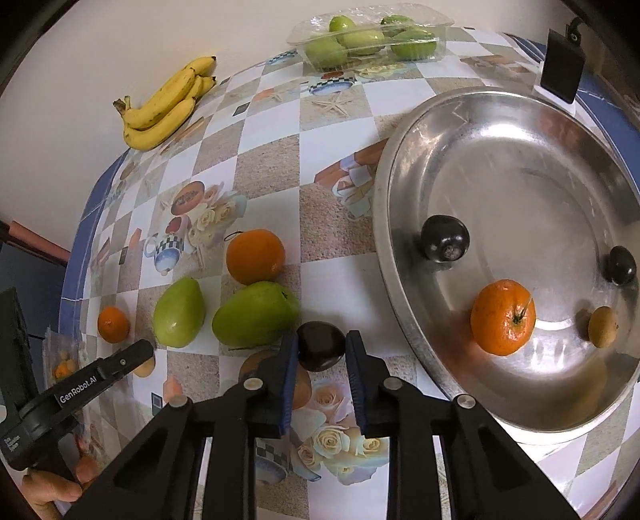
**Question:** Looking from the camera, how much further away is the spot at pixel (330,169) than the spot at pixel (509,238)?
(1) 5.4 cm
(2) 3.4 cm
**Answer:** 1

**Question:** From where this photo was taken, how far away is the spot at pixel (338,414)?
(1) 12.5 cm
(2) 6.8 cm
**Answer:** 1

**Question:** What's the camera depth reading for the spot at pixel (332,75)?
(1) 21.0 cm
(2) 14.8 cm
**Answer:** 1

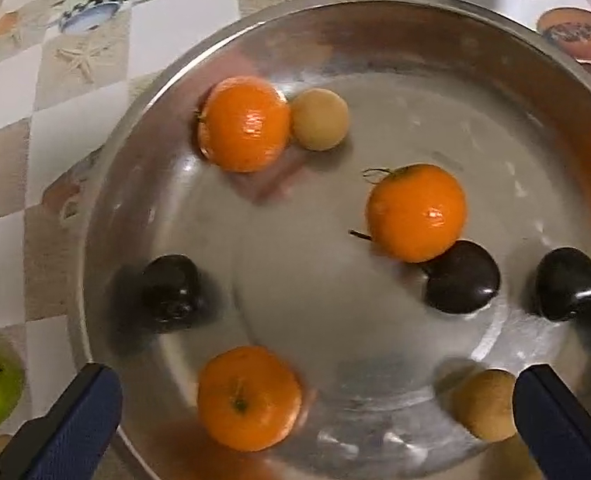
**Question:** From where this photo was taken, how far away is the spot at pixel (352,131)?
(1) 20.5 cm
(2) 40.9 cm
**Answer:** 1

**Question:** What's the camera depth reading for the spot at pixel (83,377)?
(1) 4.6 cm
(2) 9.5 cm
(3) 2.2 cm
**Answer:** 2

